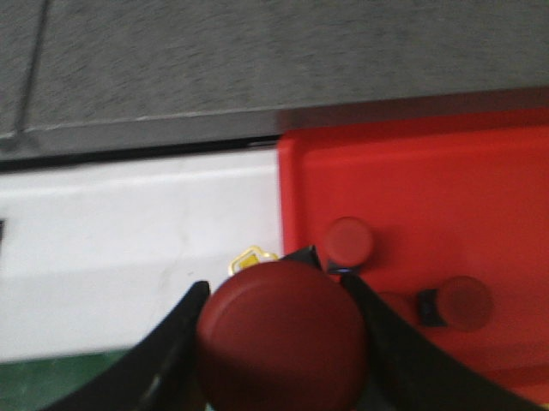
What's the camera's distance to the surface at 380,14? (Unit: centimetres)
About 34.2 centimetres.

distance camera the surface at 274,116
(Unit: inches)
13.2 inches.

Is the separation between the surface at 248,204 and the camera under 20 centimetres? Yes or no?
no

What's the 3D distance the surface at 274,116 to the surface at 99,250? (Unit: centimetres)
About 21.3 centimetres.

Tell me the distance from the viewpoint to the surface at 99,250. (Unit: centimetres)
Somewhere near 40.1 centimetres.

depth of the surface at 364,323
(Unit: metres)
It's 0.088 metres away.

